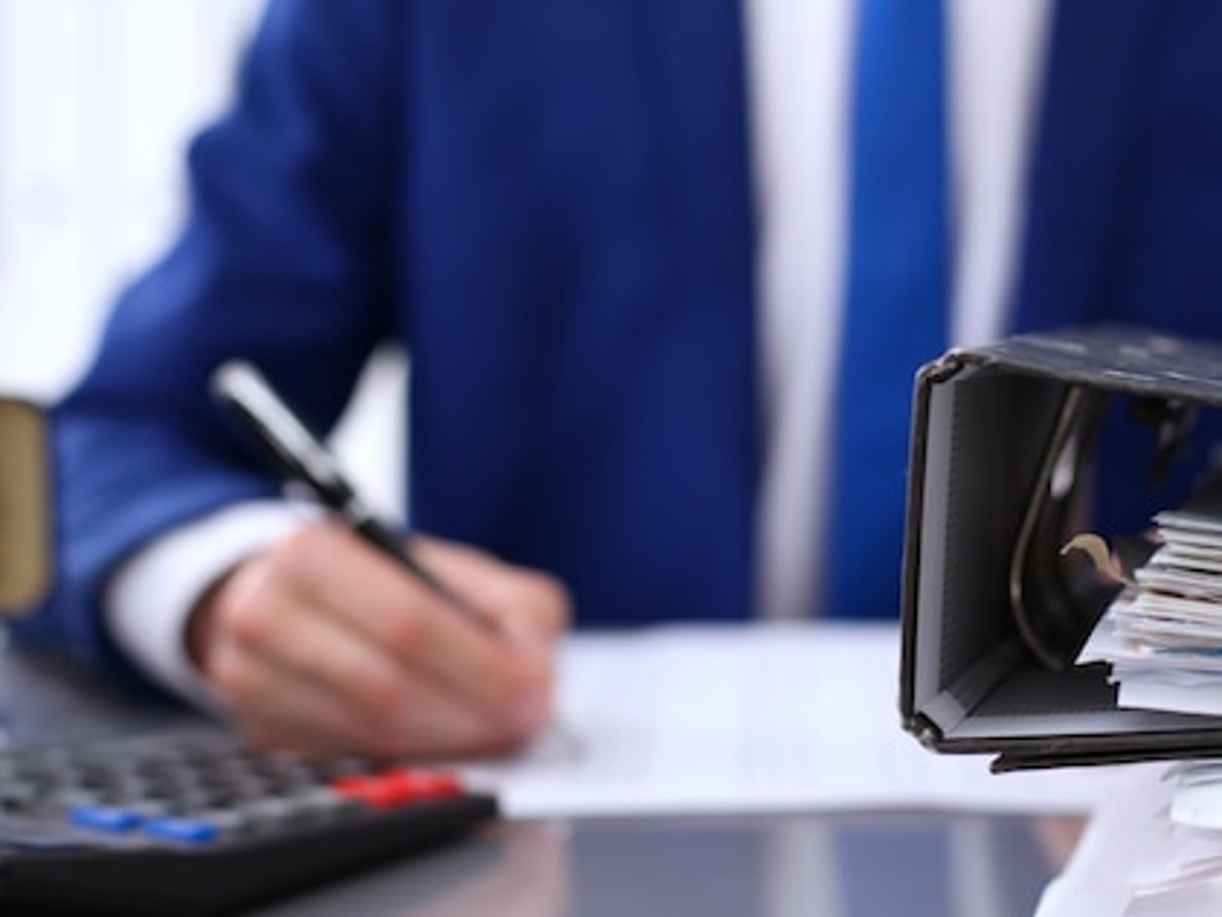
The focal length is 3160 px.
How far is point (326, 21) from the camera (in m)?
1.197
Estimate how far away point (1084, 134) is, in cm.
120.3
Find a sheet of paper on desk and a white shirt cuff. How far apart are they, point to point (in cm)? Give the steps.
Sheet of paper on desk: at (750, 729), depth ≈ 89.8 cm
White shirt cuff: at (184, 581), depth ≈ 95.4 cm
Offset across the image ≈ 17.7 cm
Depth offset = 95.4 - 89.8 = 5.6 cm
Distance = sqrt(offset across the image^2 + depth offset^2) = sqrt(17.7^2 + 5.6^2) = 18.6 cm
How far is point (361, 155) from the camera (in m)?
1.208
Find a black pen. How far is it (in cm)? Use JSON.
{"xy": [320, 471], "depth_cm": 85.9}
